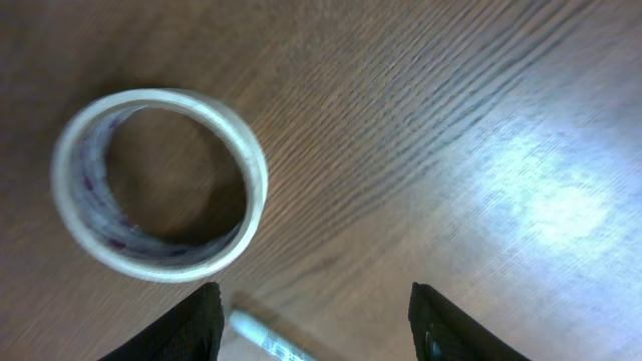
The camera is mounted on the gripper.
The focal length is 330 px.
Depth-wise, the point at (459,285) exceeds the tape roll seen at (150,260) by 3.7 cm.
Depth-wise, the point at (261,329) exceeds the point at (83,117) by 5.5 cm.
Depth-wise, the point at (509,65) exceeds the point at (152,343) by 10.0 cm.
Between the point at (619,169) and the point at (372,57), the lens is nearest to the point at (372,57).
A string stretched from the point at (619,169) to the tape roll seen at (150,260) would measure 25.5 cm.
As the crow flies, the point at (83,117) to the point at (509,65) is 19.6 cm.
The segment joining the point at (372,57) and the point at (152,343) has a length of 14.2 cm.
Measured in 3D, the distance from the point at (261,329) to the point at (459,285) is 12.2 cm.
